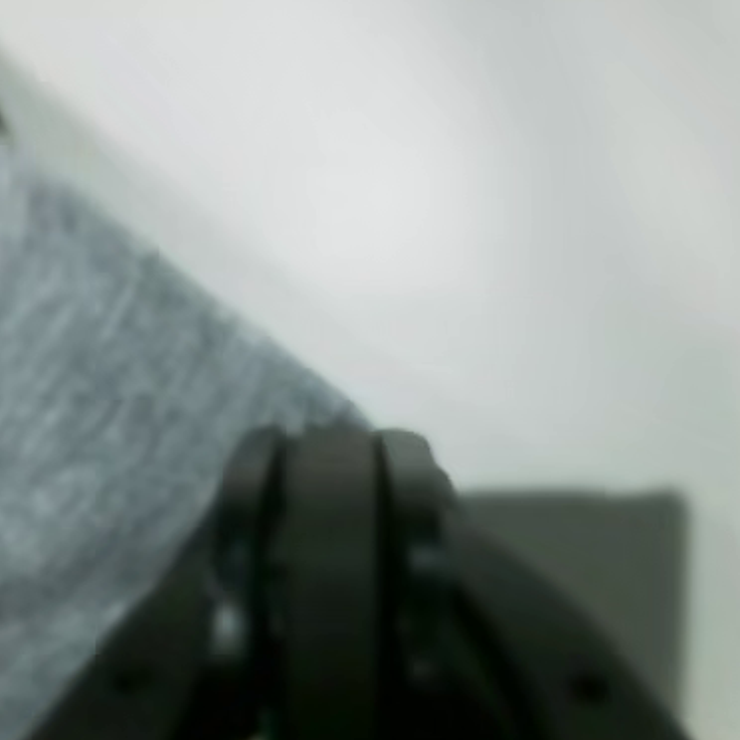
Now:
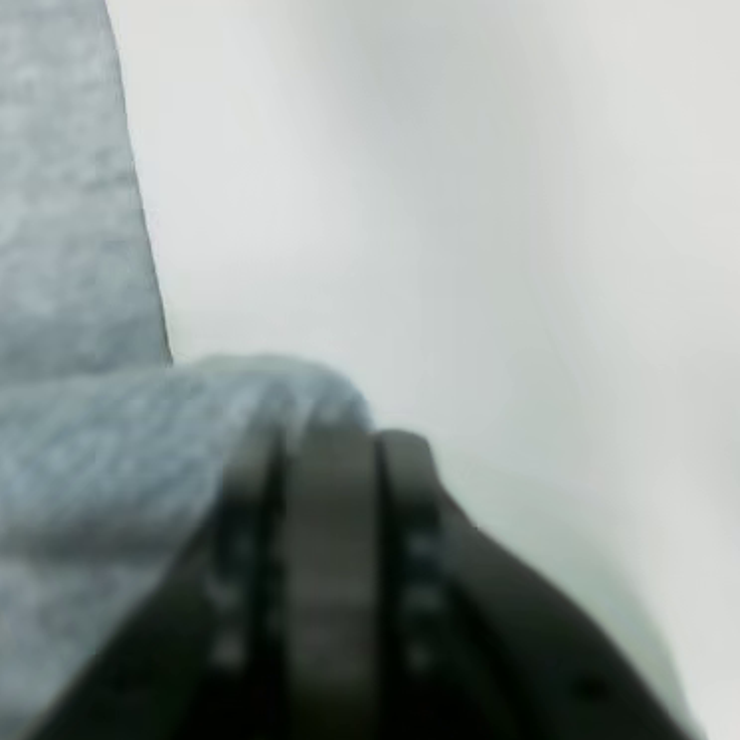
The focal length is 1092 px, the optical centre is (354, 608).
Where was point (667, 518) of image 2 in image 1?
out of view
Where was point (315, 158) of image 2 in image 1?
[379, 295]
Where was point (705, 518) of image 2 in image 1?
out of view
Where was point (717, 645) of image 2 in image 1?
out of view
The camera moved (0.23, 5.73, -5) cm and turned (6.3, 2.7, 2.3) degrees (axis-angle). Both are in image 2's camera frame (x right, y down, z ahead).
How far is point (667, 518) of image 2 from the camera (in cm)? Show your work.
Same point in image 1: out of view, so can't triangulate
Estimated depth ≈ 20.1 cm
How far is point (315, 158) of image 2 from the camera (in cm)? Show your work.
Same point in image 1: (379, 295)
Lens distortion: small
Corrected for the turn = (379, 295) rotated by (-6.3, -2.7, -2.3) degrees = (318, 422)
Shift in y = 422 − 158 = 264 px
Pixels from centre = 422 − 608 = -186 px
Depth = (focal length × move down − pixels from centre × move ahead) ÷ shift = (1092 × 5.73 − (-186) × (-5)) ÷ 264 = (6257.16 − 930) ÷ 264 = 5327.16 ÷ 264 = 20.2 cm
